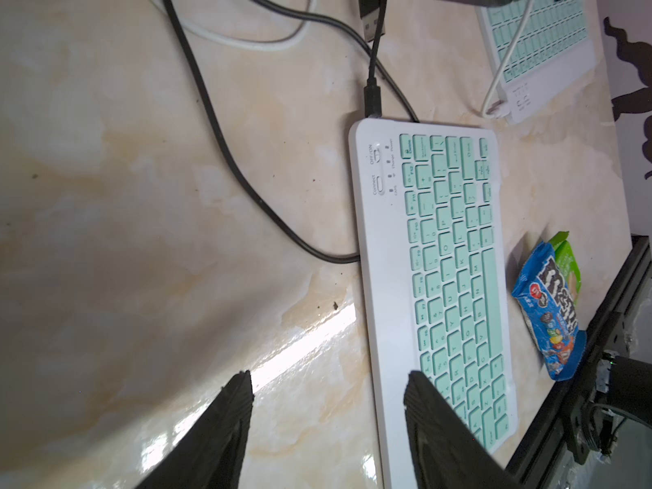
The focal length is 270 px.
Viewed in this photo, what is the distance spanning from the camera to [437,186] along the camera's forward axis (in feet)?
0.619

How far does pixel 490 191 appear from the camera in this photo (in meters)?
0.222

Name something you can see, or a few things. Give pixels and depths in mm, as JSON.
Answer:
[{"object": "black plug", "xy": [373, 99], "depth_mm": 157}, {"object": "mint-keyed white wireless keyboard", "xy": [438, 275], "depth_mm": 194}]

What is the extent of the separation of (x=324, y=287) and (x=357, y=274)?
0.077 feet

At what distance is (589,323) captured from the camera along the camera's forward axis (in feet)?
1.161

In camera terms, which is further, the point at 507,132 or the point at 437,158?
the point at 507,132

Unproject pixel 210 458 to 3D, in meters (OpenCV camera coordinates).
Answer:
(-0.027, 0.047, 0.066)

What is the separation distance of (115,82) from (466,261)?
226 millimetres

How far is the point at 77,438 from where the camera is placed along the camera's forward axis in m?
0.099

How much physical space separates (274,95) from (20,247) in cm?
11.2

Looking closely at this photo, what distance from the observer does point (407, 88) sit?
0.184 m

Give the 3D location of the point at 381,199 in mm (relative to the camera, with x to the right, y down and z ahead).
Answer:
(33, -26, 162)

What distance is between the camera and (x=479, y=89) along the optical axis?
228 millimetres

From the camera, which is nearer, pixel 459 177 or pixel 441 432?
pixel 441 432

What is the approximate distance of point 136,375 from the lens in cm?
10.8

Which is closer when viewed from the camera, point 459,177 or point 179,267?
point 179,267

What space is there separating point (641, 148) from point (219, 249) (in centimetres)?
69.0

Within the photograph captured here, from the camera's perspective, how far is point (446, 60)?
20.5 centimetres
